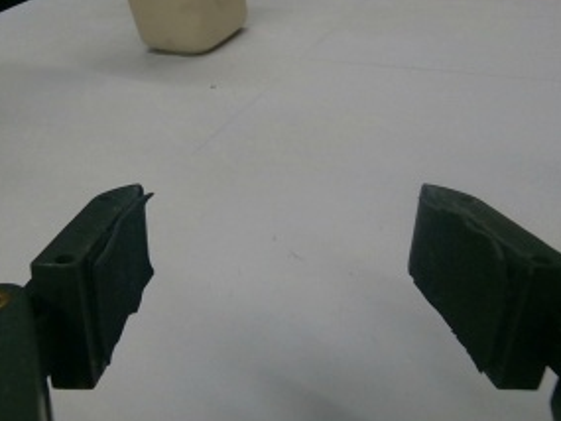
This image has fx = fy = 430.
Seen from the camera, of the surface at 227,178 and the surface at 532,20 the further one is the surface at 532,20.
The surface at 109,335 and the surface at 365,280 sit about 4.2 in from each other.
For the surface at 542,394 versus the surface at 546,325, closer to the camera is the surface at 546,325.
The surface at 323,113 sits 10.1 in from the camera.
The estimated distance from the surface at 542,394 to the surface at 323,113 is 6.9 in.
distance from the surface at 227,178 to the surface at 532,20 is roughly 10.3 in
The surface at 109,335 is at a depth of 3.0 in.
